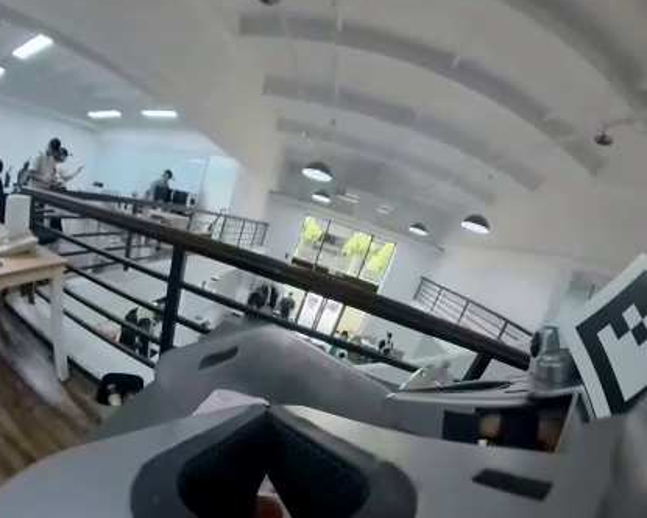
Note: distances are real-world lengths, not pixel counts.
Query: What is the distance between the spot at (200, 120) and the spot at (376, 133), measured point to point?
Result: Around 3.48 metres.
Query: the spot at (81, 359) vs the spot at pixel (275, 354), which is further away
Result: That's the spot at (81, 359).
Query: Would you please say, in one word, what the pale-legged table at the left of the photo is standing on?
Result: Floor
Query: distance camera the spot at (190, 102)
Result: It's about 2.33 metres away.
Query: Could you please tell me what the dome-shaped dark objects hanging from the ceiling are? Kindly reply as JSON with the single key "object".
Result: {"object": "pendant lamps"}
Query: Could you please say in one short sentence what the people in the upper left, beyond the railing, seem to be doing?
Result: They seem to be working or standing around in an open office area.
